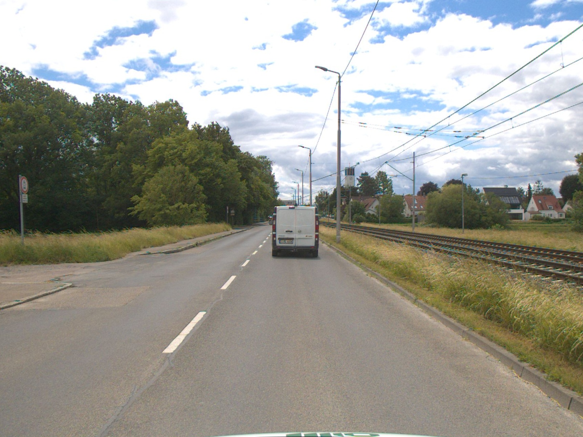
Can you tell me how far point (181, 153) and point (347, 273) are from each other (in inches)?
2614

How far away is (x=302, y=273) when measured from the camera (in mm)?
16554

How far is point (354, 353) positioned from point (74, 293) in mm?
8163

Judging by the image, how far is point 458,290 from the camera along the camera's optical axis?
10.2 metres

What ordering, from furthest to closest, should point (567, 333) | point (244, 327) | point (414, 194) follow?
point (414, 194) → point (244, 327) → point (567, 333)

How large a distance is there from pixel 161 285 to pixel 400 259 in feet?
18.5

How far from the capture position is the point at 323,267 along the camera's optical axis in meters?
18.6

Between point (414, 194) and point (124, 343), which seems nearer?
point (124, 343)

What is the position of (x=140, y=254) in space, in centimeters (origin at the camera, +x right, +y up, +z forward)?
(-662, -148, 2593)

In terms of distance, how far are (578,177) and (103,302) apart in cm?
4566

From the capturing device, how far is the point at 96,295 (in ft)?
40.4

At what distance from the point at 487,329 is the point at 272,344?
2.78m

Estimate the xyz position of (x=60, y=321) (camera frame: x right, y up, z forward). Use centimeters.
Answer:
(-356, -152, 916)

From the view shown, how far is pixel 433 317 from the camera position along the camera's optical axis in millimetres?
9472

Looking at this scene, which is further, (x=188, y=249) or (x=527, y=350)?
(x=188, y=249)

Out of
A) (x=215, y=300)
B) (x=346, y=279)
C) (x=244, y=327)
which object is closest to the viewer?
(x=244, y=327)

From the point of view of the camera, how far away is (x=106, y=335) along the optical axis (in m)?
7.98

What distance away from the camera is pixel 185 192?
78319 mm

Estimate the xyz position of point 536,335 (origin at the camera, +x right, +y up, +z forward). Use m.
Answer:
(2.95, -1.35, 7.05)

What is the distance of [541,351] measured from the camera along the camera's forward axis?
20.9 feet

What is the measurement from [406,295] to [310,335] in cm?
463

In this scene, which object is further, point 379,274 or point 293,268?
point 293,268

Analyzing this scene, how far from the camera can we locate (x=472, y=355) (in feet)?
22.0
